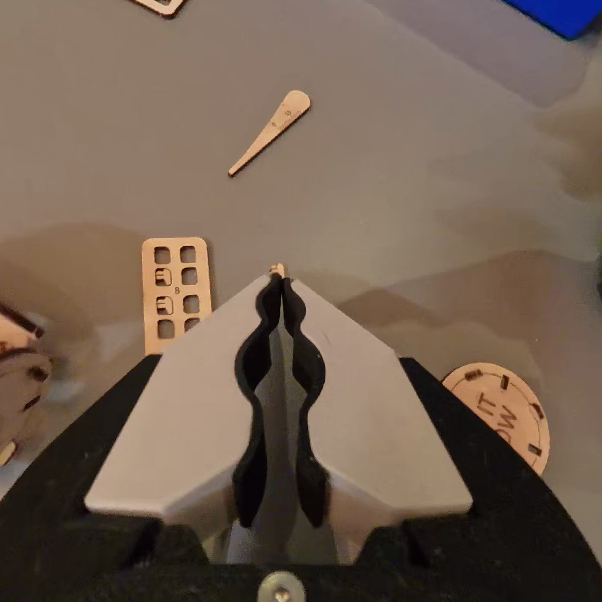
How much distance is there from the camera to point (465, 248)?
0.197 metres

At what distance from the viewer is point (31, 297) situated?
14.5cm

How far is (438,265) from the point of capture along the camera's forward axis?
19.0 cm

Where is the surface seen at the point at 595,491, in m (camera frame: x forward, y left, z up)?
(0.170, -0.123, -0.081)

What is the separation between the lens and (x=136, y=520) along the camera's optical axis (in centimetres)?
6.0

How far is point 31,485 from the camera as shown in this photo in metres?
0.064

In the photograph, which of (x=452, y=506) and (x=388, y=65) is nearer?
(x=452, y=506)

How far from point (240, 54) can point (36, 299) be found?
14.9 cm

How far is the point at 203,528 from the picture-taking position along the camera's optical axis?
6.5 cm

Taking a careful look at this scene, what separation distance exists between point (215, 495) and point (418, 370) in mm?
52

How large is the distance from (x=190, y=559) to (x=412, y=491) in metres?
0.036

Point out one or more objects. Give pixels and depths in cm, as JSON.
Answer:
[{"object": "grey table", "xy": [381, 72], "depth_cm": 22.2}, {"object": "slotted wooden card", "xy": [176, 287], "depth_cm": 15.6}]

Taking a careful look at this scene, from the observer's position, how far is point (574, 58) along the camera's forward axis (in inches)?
10.33

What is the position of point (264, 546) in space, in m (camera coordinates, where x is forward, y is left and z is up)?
(0.136, 0.013, -0.085)

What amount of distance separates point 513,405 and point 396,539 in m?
0.138

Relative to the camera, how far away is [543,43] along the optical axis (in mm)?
260
